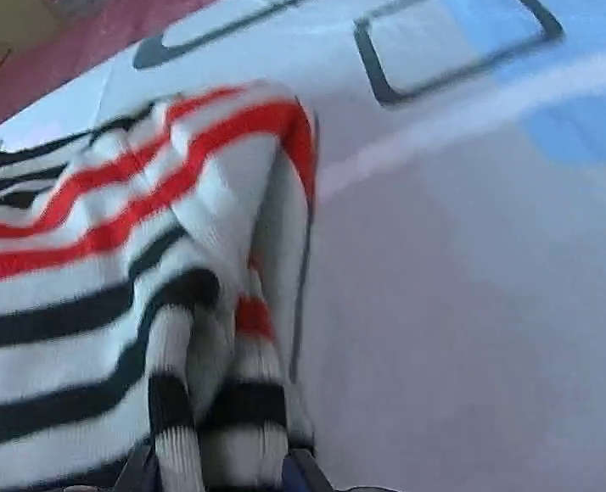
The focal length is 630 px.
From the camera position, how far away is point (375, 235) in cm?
25.8

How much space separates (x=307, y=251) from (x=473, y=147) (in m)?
0.09

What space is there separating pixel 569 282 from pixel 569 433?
5.6 cm

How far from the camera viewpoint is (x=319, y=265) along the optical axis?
258 millimetres

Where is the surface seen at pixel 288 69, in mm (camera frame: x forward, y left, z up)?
(397, 8, 113)

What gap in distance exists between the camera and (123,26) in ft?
4.78

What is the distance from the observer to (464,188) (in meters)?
0.26

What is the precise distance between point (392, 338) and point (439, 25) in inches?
8.92

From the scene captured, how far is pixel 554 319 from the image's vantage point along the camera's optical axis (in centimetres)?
19.4

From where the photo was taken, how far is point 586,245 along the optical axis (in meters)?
0.21

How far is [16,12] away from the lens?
234.2 centimetres

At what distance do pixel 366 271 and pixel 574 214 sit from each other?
84 millimetres

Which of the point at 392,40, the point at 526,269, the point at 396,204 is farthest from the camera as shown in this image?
the point at 392,40

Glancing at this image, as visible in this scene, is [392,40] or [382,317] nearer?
[382,317]

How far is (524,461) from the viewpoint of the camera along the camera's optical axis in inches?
6.50

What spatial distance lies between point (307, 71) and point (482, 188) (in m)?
0.17

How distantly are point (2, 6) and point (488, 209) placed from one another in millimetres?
2646

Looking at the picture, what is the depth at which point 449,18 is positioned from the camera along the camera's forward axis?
363 millimetres

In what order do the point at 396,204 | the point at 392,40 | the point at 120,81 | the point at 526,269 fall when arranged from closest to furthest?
the point at 526,269
the point at 396,204
the point at 392,40
the point at 120,81

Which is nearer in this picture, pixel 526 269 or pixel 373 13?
pixel 526 269

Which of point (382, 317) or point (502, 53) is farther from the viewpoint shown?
point (502, 53)

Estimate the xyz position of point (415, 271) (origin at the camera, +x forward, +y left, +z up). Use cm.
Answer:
(23.4, -4.2, -0.9)

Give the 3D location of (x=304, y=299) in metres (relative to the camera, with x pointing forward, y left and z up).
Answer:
(0.247, -0.001, -0.021)
